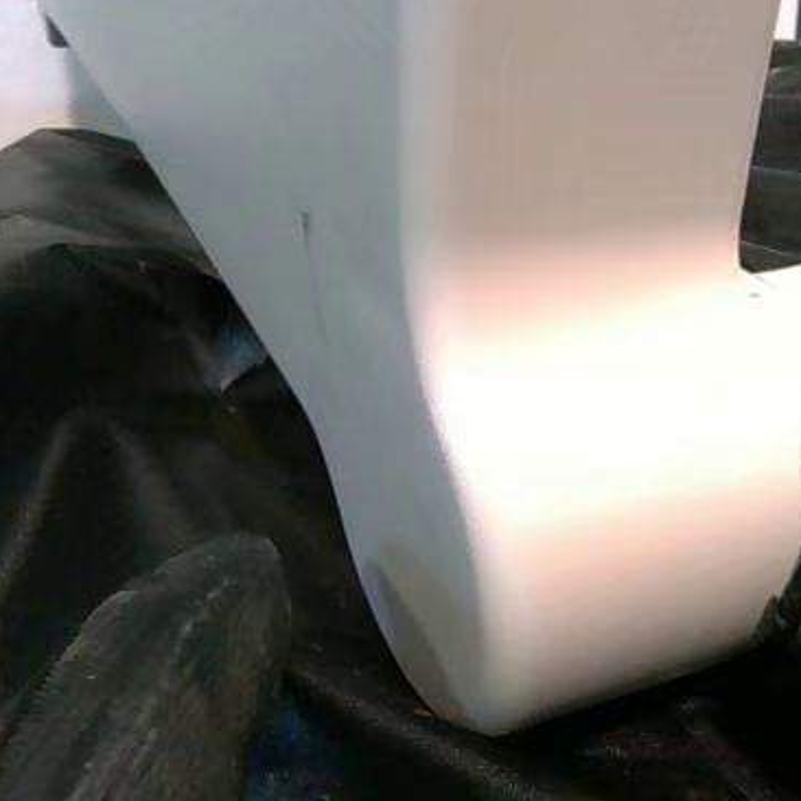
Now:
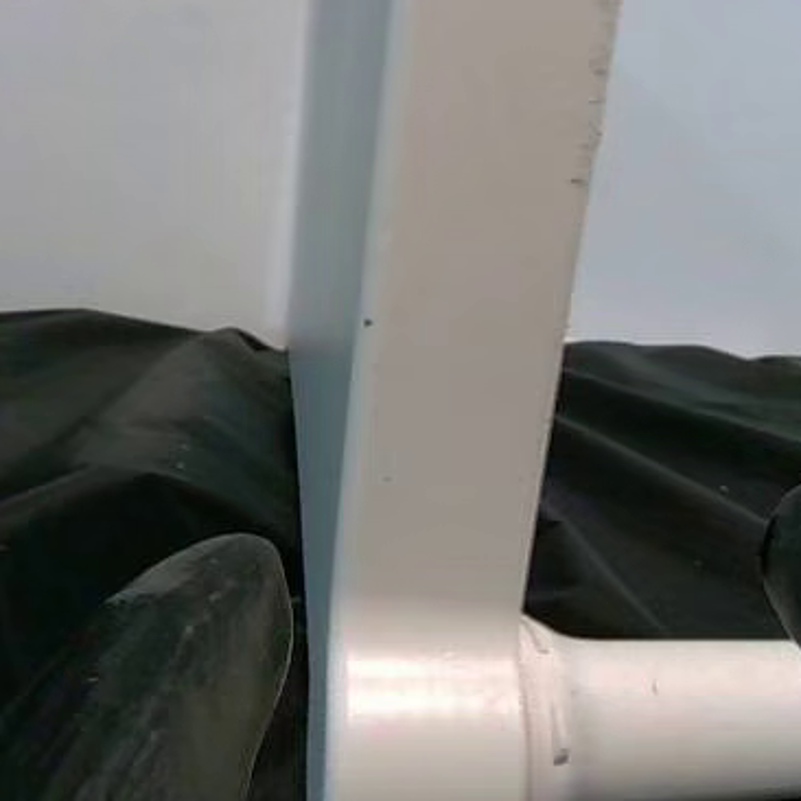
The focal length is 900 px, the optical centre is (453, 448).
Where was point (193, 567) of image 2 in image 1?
on the gripper
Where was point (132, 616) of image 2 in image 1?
on the gripper
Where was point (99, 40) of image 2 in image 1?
out of view
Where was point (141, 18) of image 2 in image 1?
out of view
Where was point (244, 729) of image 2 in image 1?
on the gripper
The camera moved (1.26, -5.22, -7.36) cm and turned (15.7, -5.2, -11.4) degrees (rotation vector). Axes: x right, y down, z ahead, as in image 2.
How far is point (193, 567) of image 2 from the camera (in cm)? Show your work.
Same point in image 1: it moves with the camera, so can't triangulate
Depth: about 8.7 cm
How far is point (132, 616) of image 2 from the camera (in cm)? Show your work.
Same point in image 1: it moves with the camera, so can't triangulate
Depth: about 7.6 cm
